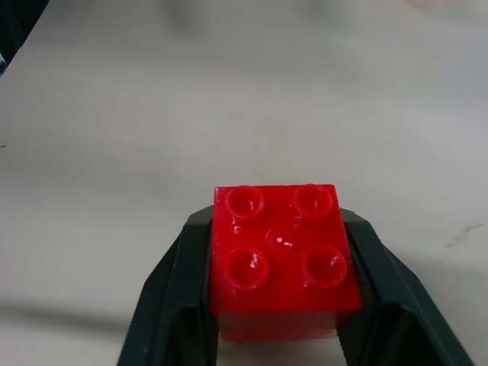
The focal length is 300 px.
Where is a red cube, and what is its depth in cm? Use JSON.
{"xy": [284, 284], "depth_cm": 6.3}
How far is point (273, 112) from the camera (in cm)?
13.2
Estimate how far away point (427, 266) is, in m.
0.097
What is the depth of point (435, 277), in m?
0.095
